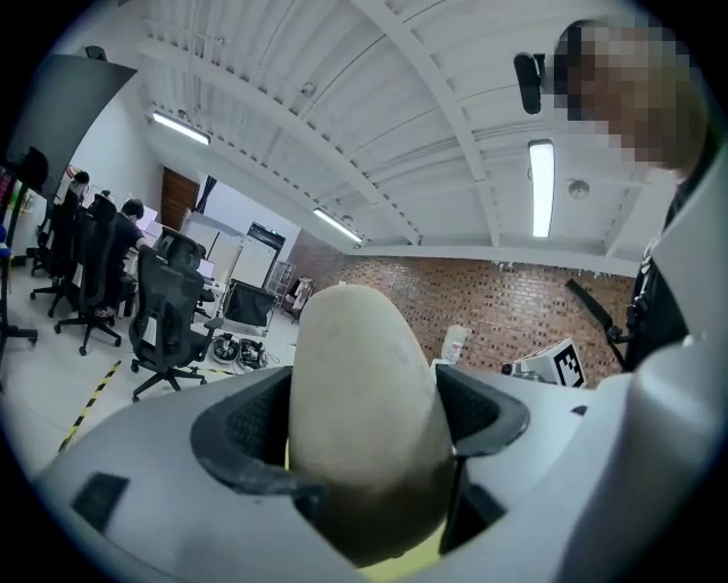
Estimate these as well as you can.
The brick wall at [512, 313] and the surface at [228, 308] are 4.11 meters apart.
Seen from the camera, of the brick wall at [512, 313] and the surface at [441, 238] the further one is the surface at [441, 238].
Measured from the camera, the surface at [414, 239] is 3.30 meters away.
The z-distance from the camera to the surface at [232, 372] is 1.42 meters.
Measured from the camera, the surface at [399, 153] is 1.67 meters away.
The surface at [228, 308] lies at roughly 2.27 meters from the camera.
